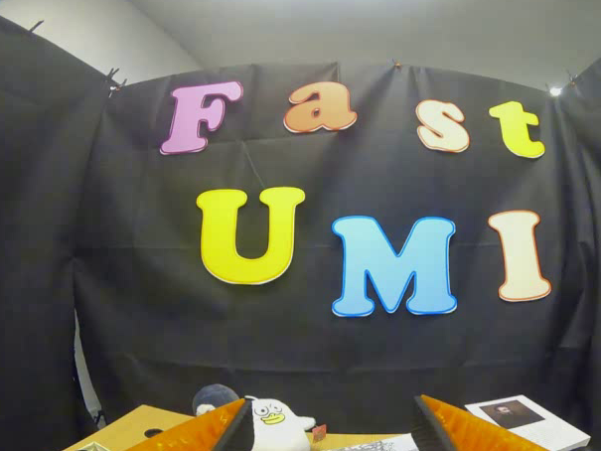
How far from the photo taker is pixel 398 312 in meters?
0.818

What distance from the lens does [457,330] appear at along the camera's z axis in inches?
30.67

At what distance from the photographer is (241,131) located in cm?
100.7

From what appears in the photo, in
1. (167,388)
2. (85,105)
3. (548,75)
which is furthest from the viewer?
(548,75)

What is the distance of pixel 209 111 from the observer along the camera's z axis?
1031 mm

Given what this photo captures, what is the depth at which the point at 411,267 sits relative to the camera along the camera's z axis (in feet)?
2.763

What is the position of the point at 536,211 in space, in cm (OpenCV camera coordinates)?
(72.4, -8.5, 82.4)

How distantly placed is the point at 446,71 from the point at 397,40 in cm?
117.1

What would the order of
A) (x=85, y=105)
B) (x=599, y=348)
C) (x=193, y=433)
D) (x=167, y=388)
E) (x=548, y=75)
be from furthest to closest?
(x=548, y=75), (x=85, y=105), (x=167, y=388), (x=599, y=348), (x=193, y=433)

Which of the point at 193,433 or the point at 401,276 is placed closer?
the point at 193,433

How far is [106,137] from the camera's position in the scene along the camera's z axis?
1030 millimetres

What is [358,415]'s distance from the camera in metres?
0.753

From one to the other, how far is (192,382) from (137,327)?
0.866ft

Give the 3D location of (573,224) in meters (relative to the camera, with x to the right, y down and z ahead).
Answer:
(0.855, -0.051, 0.771)

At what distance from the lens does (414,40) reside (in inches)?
70.58

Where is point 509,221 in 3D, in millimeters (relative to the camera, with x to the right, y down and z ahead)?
(614, -39, 832)

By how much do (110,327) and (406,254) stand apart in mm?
965

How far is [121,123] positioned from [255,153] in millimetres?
576

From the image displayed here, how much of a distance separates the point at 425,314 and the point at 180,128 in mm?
1027

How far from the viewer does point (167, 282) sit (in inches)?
35.98

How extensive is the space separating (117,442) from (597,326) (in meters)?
1.356

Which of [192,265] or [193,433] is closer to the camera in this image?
[193,433]
